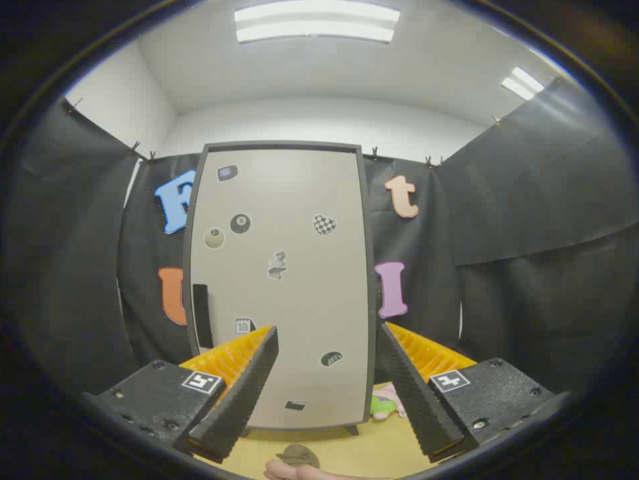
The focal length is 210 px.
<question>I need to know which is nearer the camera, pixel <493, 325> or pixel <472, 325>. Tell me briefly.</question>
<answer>In the comparison between pixel <493, 325> and pixel <472, 325>, the closer to the camera is pixel <493, 325>.</answer>
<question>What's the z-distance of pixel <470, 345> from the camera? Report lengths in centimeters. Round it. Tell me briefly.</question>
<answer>In camera coordinates, pixel <470, 345> has a depth of 69 cm.</answer>
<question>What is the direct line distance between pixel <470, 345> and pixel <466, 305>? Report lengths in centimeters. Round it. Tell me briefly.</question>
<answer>A string stretched from pixel <470, 345> to pixel <466, 305> would measure 24 cm.</answer>
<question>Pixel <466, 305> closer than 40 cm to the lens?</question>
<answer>no</answer>
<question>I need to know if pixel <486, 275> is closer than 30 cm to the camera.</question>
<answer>no</answer>
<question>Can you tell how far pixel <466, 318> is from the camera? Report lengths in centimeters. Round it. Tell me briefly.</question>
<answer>Looking through the camera, pixel <466, 318> is about 76 cm away.</answer>
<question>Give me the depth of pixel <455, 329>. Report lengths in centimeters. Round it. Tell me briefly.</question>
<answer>The depth of pixel <455, 329> is 81 cm.</answer>
